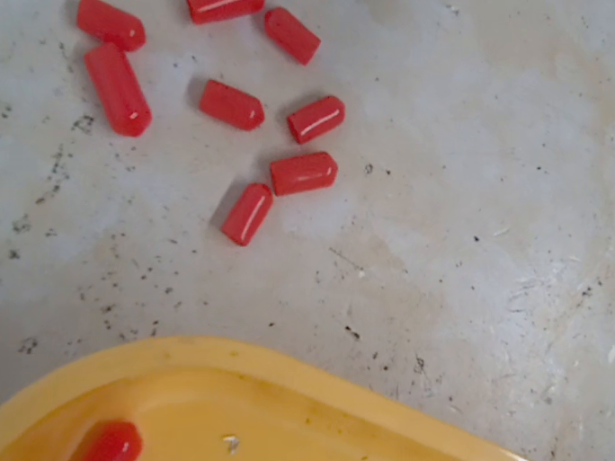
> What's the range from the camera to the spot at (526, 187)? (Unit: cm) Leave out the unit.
20.1
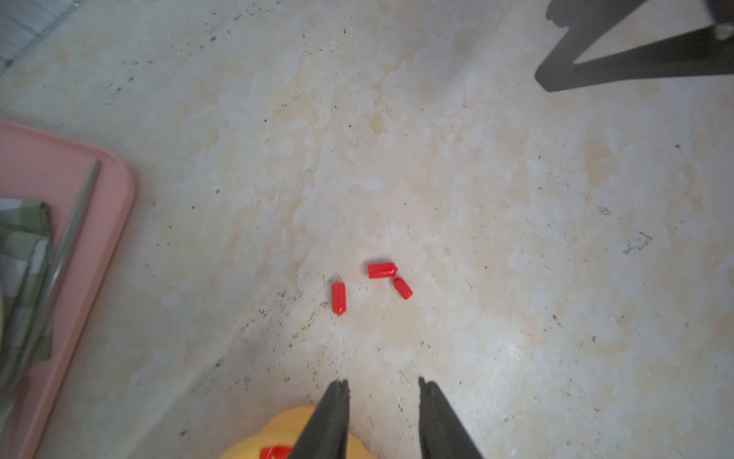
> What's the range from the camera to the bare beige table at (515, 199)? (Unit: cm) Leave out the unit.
22.3
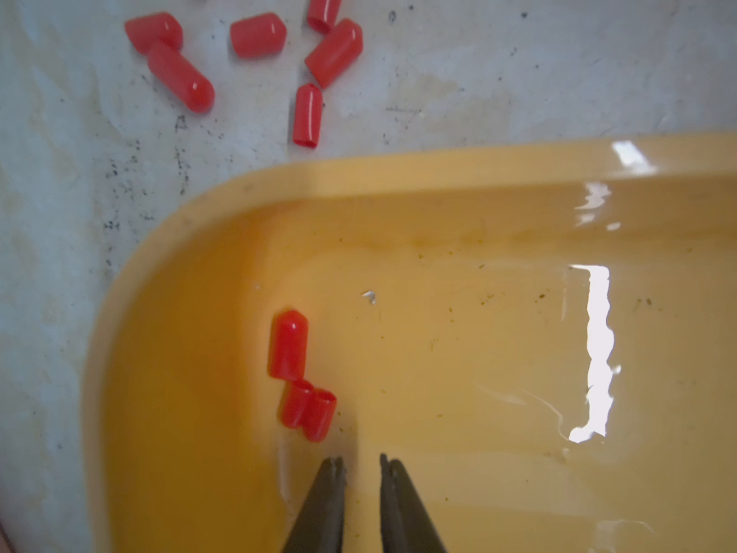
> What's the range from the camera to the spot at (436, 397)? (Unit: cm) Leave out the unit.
10.9
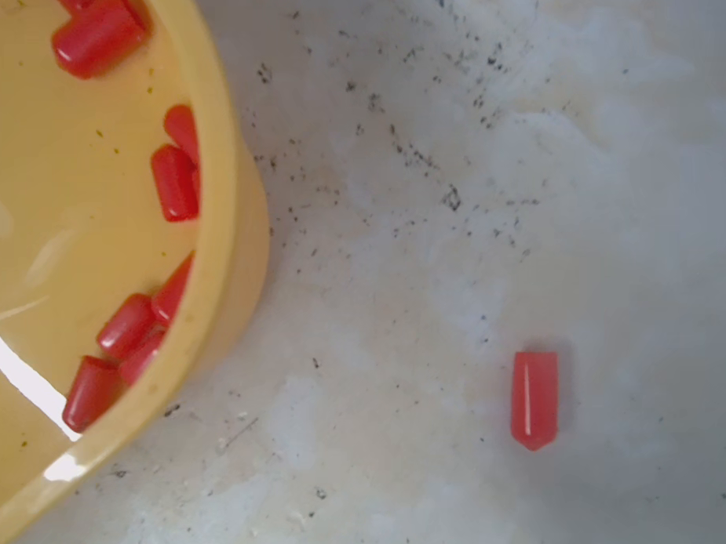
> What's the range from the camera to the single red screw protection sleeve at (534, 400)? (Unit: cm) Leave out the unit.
13.6
